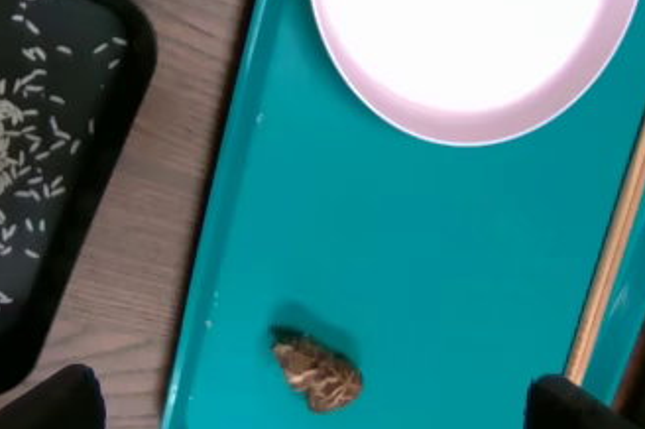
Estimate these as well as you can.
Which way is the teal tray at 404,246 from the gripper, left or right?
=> right
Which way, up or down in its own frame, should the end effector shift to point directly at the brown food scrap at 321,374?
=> down
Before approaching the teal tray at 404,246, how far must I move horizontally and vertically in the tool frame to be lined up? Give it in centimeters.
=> right 5.0 and down 12.7
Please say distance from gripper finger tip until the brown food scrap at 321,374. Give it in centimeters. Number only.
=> 25.7
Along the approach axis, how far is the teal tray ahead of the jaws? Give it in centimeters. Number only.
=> 23.9
